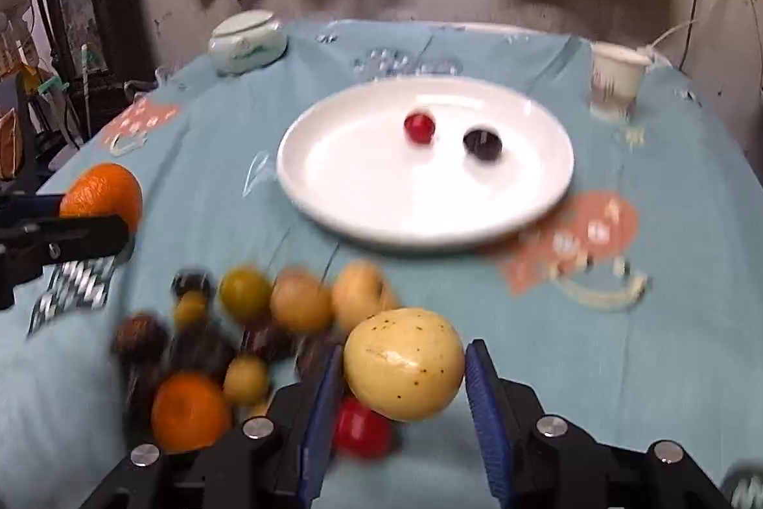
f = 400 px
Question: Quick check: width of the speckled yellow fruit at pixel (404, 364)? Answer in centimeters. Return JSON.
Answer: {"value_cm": 3.4}

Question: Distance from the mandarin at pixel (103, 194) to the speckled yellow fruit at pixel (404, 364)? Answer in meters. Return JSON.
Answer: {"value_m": 0.144}

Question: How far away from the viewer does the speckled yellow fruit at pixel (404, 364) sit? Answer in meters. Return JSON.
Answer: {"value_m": 0.102}

